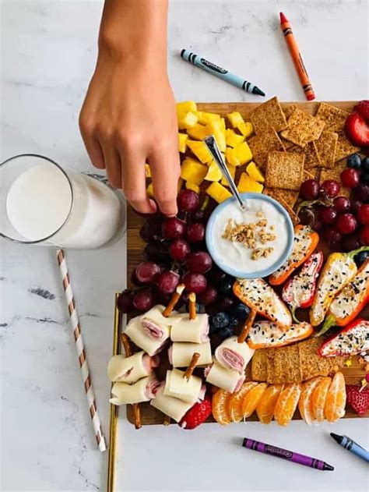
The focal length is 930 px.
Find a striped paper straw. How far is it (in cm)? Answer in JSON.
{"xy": [80, 349], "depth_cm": 89.5}
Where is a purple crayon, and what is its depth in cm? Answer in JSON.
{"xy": [286, 454], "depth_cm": 87.6}
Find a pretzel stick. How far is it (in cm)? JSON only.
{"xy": [135, 405], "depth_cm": 85.1}
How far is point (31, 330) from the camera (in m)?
0.912
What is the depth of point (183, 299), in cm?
84.3
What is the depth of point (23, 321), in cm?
91.3
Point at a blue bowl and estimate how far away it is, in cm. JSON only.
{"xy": [262, 271], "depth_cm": 82.4}
